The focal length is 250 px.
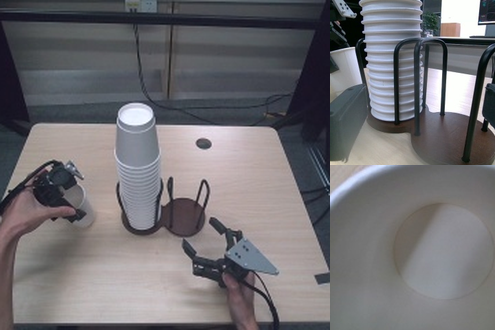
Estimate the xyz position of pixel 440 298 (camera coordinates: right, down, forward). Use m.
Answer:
(0.015, 0.027, 0.136)

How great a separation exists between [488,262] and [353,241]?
0.253 ft

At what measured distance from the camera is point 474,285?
0.429 ft

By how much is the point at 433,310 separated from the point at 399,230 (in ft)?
0.160

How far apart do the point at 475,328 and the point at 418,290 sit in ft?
0.161

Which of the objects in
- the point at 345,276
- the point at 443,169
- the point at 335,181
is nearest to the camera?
the point at 443,169

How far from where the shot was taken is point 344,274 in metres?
0.086

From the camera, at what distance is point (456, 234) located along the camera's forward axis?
136 millimetres

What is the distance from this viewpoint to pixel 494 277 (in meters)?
0.116

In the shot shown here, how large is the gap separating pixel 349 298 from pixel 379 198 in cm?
3.8

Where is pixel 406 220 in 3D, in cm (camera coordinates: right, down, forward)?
(-0.4, -1.5, 14.1)

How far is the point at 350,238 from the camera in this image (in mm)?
80

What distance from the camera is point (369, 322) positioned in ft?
0.306

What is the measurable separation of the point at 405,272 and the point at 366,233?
0.061m

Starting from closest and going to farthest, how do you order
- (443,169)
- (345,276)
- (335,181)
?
1. (443,169)
2. (345,276)
3. (335,181)

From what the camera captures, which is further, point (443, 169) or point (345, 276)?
point (345, 276)

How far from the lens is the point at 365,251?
3.81 inches

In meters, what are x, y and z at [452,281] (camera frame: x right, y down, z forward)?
(0.021, 0.018, 0.137)

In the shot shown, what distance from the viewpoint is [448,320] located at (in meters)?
0.111

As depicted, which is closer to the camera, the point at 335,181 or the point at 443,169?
the point at 443,169

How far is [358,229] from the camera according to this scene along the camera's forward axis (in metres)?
0.082

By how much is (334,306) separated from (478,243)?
3.31 inches
